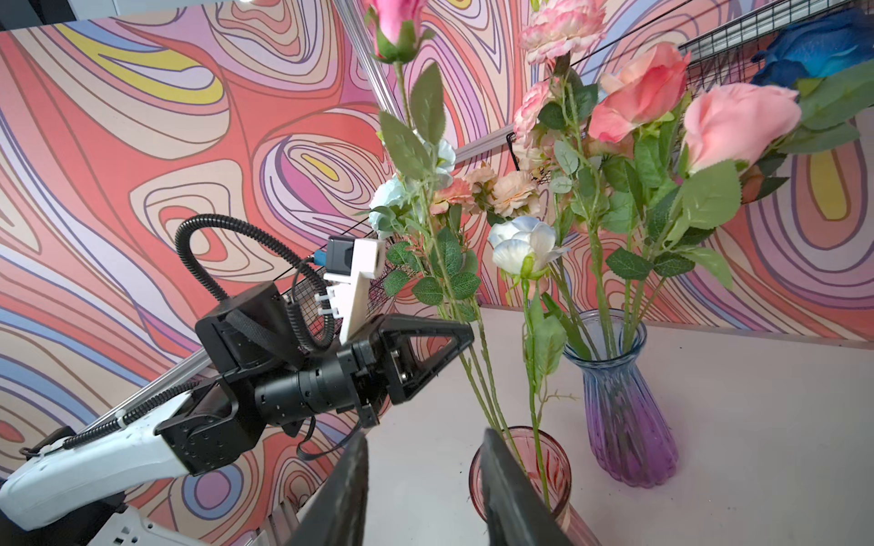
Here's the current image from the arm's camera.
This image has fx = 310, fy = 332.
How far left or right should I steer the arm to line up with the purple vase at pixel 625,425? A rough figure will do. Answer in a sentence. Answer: Centering the tool tip on the purple vase at pixel 625,425 calls for a sideways translation of 27 cm right.
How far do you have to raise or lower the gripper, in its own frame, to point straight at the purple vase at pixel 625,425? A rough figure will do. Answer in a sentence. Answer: The TCP, moving up or down in the gripper's frame to center on the purple vase at pixel 625,425, needs to go 25 cm down.
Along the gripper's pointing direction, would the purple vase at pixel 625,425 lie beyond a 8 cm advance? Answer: yes
